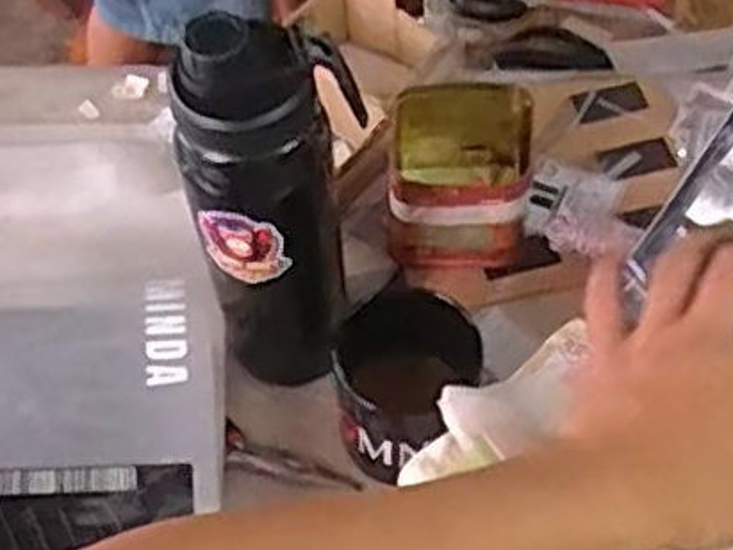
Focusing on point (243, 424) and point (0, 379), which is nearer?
point (0, 379)

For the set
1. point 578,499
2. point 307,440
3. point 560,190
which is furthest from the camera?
point 560,190

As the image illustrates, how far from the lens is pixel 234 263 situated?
1.877 ft

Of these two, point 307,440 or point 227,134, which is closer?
point 227,134

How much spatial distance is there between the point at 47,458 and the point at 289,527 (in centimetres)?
25.2

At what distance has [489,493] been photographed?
0.423 m

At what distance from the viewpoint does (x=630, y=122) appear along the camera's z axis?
31.58 inches

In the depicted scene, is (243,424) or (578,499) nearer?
(578,499)

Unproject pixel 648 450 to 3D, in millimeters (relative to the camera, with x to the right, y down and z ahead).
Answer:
(110, 69, 436)

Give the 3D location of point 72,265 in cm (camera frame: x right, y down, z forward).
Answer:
(-19.8, -0.7, 72.6)

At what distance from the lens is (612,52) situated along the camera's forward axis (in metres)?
0.873

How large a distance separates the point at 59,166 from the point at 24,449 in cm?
26.7

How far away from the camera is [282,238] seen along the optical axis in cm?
55.3

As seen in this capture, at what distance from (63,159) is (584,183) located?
37.3cm

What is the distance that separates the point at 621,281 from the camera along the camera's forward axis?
1.674ft

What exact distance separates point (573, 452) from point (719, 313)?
9.1cm

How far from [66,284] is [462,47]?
1.265 feet

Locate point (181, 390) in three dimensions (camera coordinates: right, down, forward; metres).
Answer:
(-0.106, 0.066, 0.617)

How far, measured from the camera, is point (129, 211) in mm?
742

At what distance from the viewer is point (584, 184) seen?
77.1 cm

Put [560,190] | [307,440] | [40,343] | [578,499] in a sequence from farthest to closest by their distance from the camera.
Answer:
[560,190] > [307,440] > [40,343] > [578,499]

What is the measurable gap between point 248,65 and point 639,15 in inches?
20.29

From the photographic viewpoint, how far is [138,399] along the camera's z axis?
0.609m
